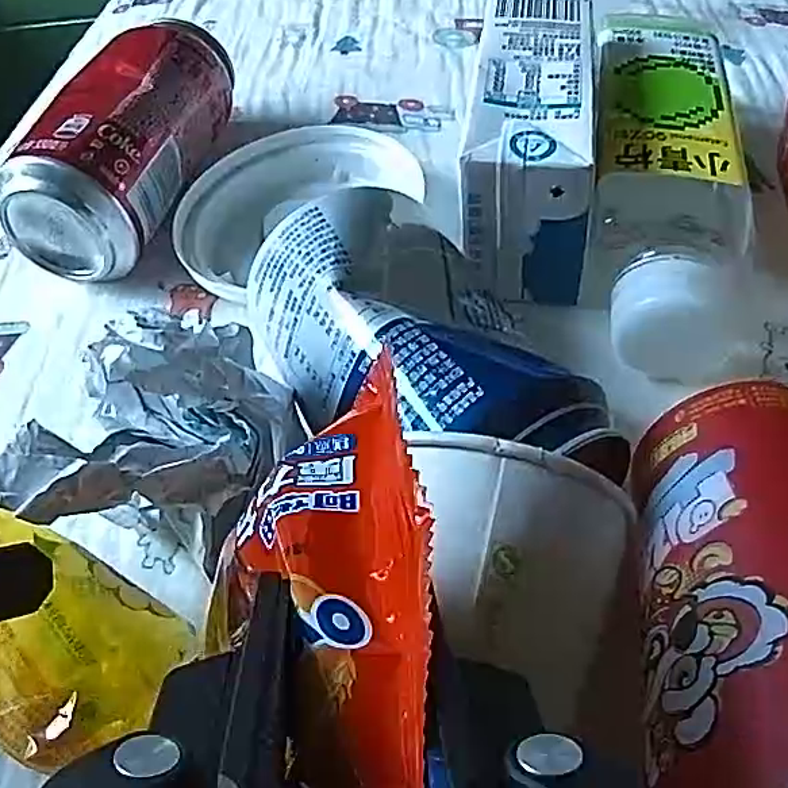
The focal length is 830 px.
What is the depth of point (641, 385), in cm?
25.5
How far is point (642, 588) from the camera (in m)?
0.180
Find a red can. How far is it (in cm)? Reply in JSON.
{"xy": [107, 157], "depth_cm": 28.2}
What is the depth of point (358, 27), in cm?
41.1
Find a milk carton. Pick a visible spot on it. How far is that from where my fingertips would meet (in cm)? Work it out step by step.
Where the fingertips would meet: at (340, 620), depth ≈ 12.9 cm
Milk carton: at (527, 127), depth ≈ 24.1 cm
Forward = object depth - fingertip depth = 24.1 - 12.9 = 11.2 cm
Right of the fingertips ≈ 5.8 cm
Down from the fingertips ≈ -11.7 cm
Distance = √(forward² + right² + down²) = √(11.2² + 5.8² + (-11.7)²) = 17.2 cm
